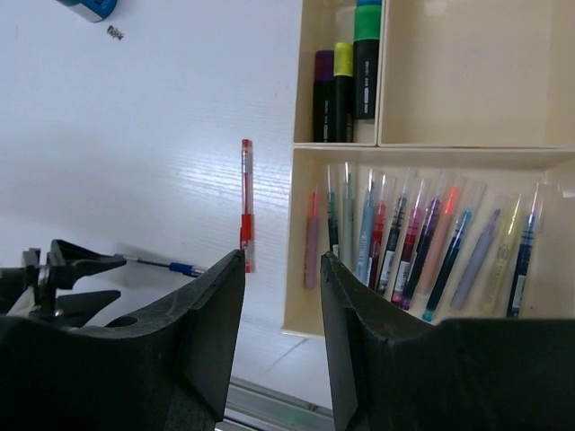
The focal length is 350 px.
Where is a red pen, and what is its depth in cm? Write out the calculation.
Location: (246, 231)
Opposite edges: (247, 139), (247, 272)
Size in the image = 272 - 139 = 133 px
Physical size ~ 14.9 cm
Distance = focal length * physical size / size in the image = 350 * 14.9 / 133 = 39.2 cm
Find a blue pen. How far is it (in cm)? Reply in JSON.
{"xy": [519, 276], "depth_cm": 31.5}
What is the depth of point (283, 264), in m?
0.386
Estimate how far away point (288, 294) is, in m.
0.314
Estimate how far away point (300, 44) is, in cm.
31.2
